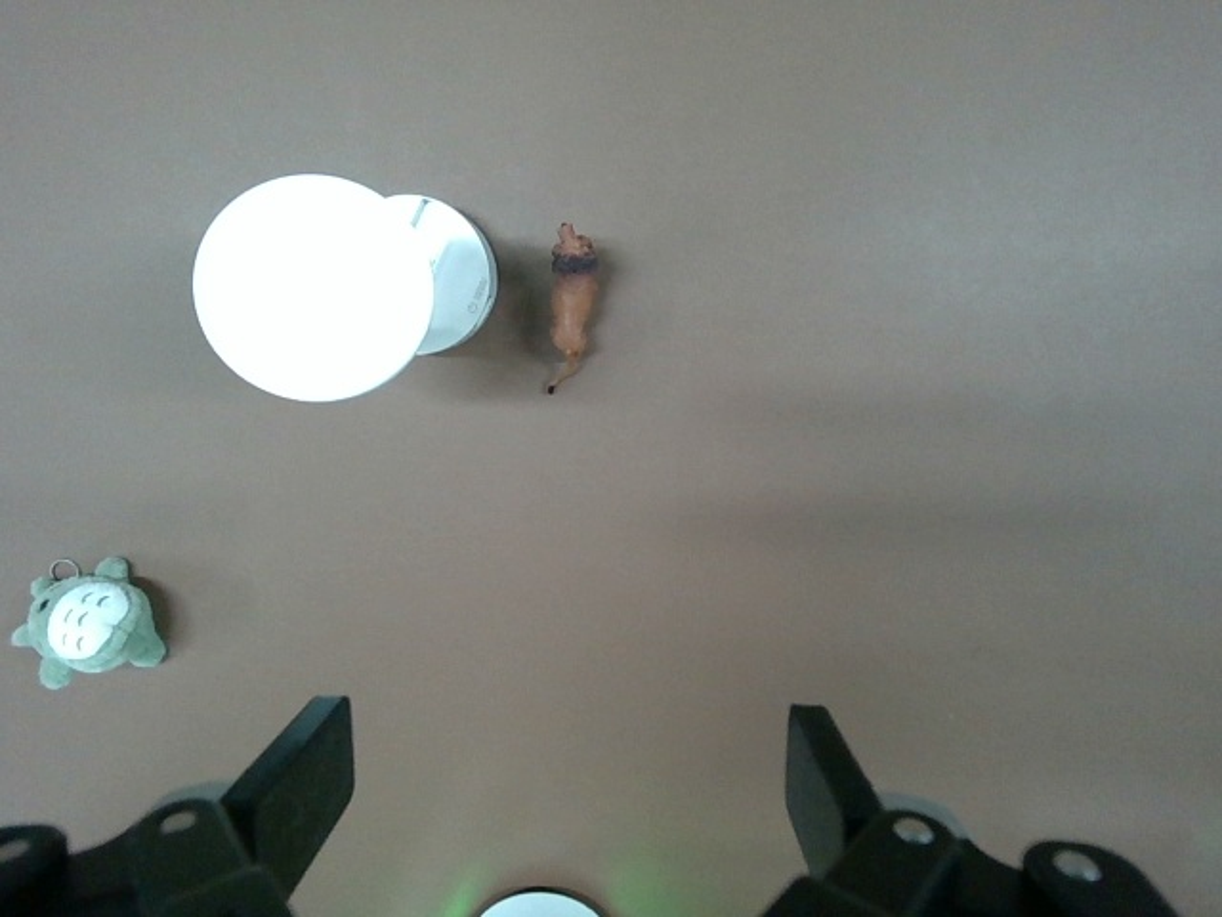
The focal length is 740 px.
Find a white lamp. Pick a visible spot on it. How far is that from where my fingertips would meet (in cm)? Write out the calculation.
Where the fingertips would meet: at (570, 746), depth ≈ 16.4 cm
White lamp: at (329, 281), depth ≈ 37.2 cm
Forward = object depth - fingertip depth = 37.2 - 16.4 = 20.8 cm
Right of the fingertips ≈ -13.5 cm
Down from the fingertips ≈ -15.6 cm
Distance = sqrt(forward^2 + right^2 + down^2) = sqrt(20.8^2 + (-13.5)^2 + (-15.6)^2) = 29.3 cm
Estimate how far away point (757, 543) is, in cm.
63.6
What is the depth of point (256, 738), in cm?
67.0
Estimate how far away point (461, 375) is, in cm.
60.4
